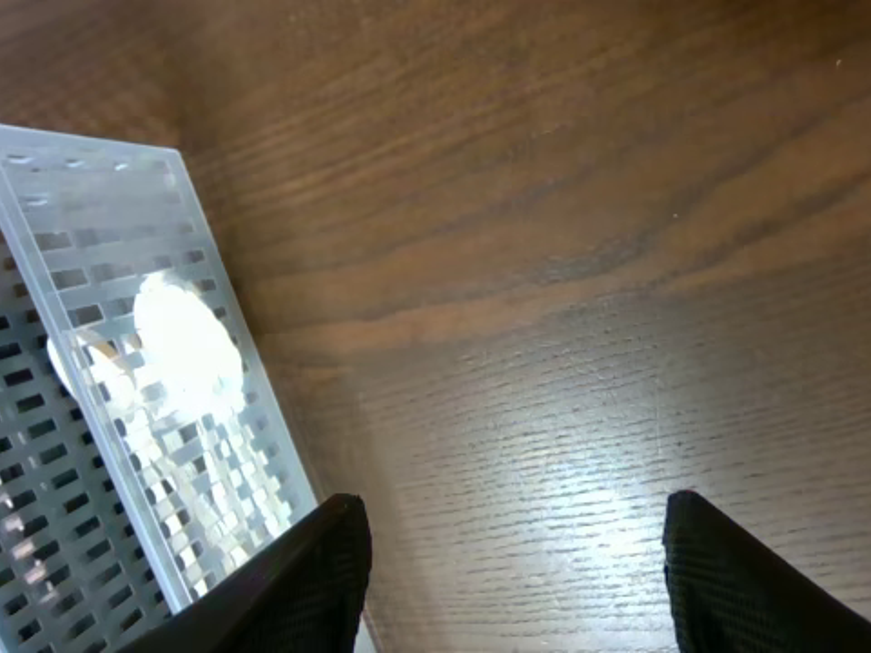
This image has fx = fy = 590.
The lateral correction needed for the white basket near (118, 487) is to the left.
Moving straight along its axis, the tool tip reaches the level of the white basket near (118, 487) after 0.08 metres.
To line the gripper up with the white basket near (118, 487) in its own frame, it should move 0.13 metres to the left and 0.06 metres down.
